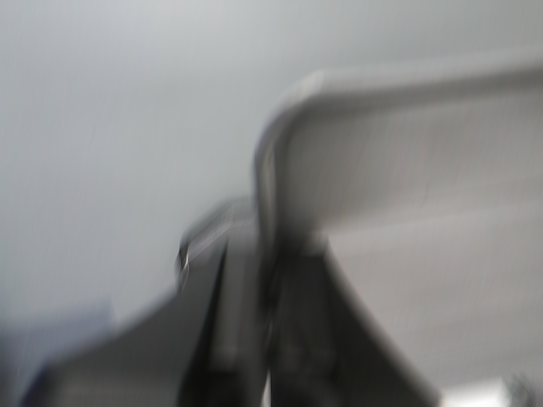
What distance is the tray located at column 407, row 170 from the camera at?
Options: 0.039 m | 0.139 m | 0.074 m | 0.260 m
0.139 m
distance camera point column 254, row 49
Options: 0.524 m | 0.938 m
0.938 m
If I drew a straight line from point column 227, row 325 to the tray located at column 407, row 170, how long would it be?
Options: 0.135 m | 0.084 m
0.084 m
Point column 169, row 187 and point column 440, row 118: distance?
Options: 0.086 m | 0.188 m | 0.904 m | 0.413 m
0.904 m
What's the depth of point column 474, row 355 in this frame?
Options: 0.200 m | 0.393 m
0.200 m
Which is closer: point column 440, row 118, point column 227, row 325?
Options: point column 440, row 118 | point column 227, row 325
point column 227, row 325
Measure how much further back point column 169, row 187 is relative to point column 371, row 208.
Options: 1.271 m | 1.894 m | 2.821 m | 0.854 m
0.854 m
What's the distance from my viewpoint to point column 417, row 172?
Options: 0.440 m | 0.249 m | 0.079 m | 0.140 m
0.140 m
